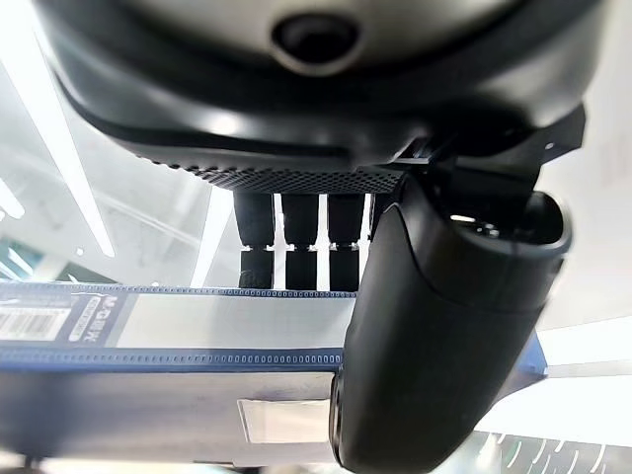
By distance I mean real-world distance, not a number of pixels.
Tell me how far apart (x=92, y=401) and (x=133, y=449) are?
0.06 m

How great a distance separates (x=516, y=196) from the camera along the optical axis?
55 millimetres

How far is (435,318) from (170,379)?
94 mm

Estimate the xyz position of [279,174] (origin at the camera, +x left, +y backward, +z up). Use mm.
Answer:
(14, -85, 22)

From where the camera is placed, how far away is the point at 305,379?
0.10 meters

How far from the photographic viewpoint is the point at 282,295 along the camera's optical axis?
0.396 ft

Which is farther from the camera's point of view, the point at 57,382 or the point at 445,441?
the point at 57,382

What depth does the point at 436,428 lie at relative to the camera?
7.4 centimetres

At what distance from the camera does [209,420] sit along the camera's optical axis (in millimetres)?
130

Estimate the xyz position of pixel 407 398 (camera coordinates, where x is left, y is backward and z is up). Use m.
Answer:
(-0.018, -0.069, -0.034)

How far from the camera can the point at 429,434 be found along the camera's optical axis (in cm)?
7.6

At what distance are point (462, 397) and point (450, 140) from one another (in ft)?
0.18

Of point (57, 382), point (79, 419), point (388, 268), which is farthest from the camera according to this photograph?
point (79, 419)

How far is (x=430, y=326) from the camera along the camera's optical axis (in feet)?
0.19

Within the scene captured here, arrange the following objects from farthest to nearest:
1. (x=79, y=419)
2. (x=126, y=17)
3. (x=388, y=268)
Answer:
(x=79, y=419), (x=388, y=268), (x=126, y=17)

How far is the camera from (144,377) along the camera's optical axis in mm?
102

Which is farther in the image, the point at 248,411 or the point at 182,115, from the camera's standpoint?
the point at 248,411

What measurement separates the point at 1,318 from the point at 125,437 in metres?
0.08

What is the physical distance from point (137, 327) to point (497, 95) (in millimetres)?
125

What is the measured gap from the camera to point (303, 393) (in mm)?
110

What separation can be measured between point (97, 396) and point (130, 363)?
0.108 feet

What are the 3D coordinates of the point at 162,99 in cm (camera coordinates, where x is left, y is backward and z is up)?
(2.7, -4.8, 2.4)

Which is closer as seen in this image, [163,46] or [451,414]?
[163,46]
